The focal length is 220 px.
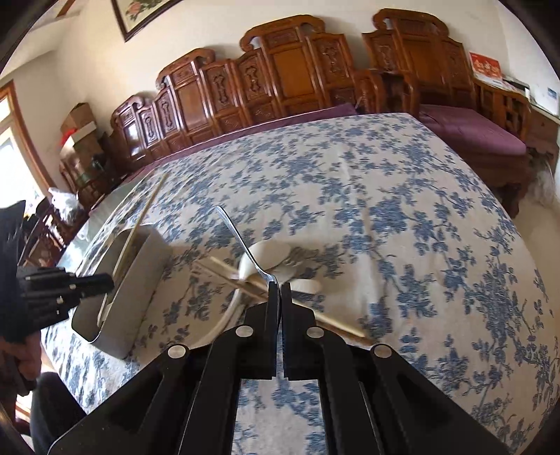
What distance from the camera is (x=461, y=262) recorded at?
16.5cm

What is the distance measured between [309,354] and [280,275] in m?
0.142

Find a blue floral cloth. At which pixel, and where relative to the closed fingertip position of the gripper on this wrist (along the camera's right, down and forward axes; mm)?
(402, 217), offset (151, -60, 105)

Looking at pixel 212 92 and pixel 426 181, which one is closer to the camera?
pixel 426 181

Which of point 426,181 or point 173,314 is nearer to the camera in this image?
point 173,314

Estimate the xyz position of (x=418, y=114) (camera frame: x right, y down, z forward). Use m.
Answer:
(0.481, -0.417, 0.539)

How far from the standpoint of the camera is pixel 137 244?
0.340 meters

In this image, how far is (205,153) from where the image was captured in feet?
2.124

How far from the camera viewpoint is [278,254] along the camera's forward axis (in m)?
0.227

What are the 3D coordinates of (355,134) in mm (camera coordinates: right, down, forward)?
(179, -237, 440)

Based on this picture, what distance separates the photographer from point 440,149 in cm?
31.5

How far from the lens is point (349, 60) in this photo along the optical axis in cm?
85.0

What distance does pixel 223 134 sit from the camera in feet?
4.171

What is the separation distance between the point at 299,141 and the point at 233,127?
3.091 feet

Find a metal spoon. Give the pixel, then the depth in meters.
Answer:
(241,237), 0.293 meters

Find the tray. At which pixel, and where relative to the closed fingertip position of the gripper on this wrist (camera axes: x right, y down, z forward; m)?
[139, 277], offset (-0.189, 0.019, 0.116)

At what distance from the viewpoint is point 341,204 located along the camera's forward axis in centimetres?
28.3

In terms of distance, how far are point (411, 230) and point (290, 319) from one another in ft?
0.653

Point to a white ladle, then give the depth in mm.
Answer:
(266,255), 228 mm

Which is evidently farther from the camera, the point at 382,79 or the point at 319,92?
the point at 319,92

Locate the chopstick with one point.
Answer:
[136,223]

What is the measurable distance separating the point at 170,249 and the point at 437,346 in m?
0.368
